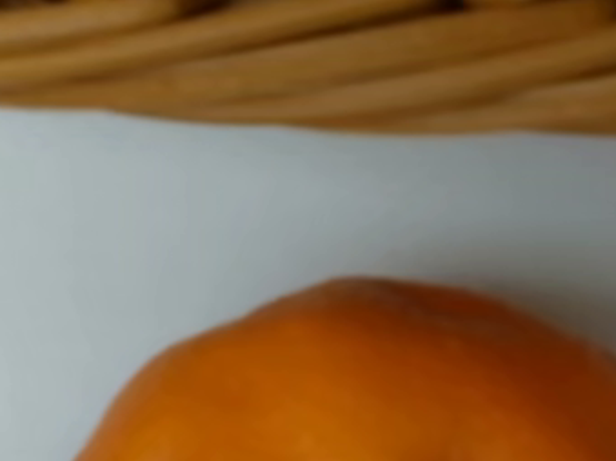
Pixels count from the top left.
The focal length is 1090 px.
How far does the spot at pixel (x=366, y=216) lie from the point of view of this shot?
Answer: Roughly 15.2 centimeters.
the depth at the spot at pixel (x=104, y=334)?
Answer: Maybe 15.6 centimeters.
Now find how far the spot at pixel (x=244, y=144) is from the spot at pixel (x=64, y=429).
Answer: Approximately 4.8 centimeters.
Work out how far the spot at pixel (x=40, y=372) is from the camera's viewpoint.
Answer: Roughly 15.6 centimeters.
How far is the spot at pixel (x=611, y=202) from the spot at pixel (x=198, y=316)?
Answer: About 5.9 centimeters.
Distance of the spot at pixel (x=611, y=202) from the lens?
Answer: The depth is 14.7 centimeters.
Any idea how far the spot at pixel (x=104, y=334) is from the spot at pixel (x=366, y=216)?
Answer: Roughly 4.1 centimeters in a straight line.
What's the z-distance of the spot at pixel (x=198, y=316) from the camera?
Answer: 15.5 centimeters, roughly.
